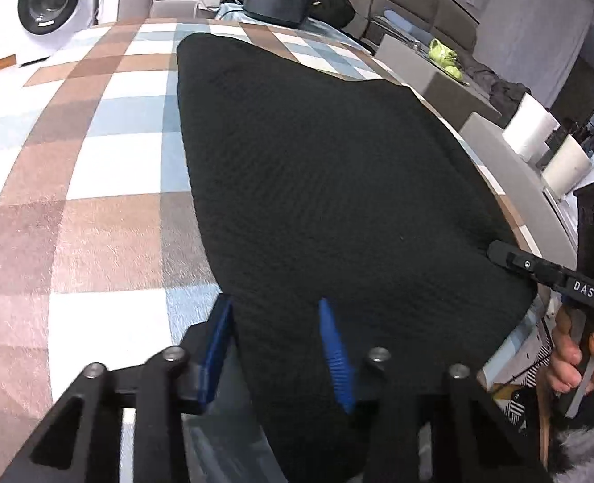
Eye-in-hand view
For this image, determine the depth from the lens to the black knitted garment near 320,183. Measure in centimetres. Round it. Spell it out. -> eighteen centimetres
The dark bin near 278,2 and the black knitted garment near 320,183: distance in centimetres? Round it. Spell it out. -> one hundred fourteen centimetres
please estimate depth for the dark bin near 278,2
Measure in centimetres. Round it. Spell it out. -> eighty-two centimetres
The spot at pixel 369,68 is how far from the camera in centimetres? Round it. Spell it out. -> fifty centimetres
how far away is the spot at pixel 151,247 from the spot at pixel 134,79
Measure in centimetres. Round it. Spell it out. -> twenty-one centimetres
